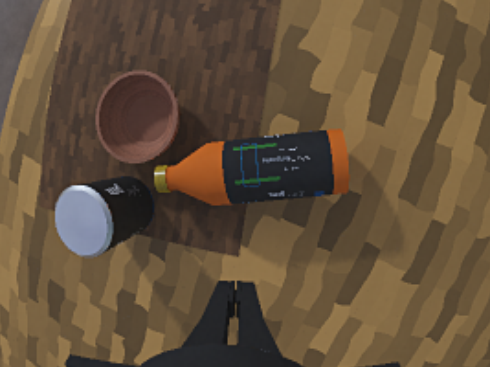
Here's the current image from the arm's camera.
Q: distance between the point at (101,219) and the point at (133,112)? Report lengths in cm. About 15 cm
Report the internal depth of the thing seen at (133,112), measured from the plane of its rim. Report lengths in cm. About 4 cm
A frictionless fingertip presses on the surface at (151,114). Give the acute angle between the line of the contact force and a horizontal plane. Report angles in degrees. About 90 deg
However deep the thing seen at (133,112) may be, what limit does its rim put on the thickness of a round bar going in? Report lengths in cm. About 10 cm
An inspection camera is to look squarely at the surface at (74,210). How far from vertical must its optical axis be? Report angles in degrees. About 0 deg
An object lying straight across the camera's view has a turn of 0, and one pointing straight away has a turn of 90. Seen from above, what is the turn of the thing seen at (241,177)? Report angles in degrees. About 6 deg
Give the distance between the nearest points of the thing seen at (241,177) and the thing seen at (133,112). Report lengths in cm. About 1 cm
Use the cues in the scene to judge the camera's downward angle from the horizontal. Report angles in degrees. About 80 deg
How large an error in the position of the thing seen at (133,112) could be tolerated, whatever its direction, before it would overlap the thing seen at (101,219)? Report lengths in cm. About 2 cm
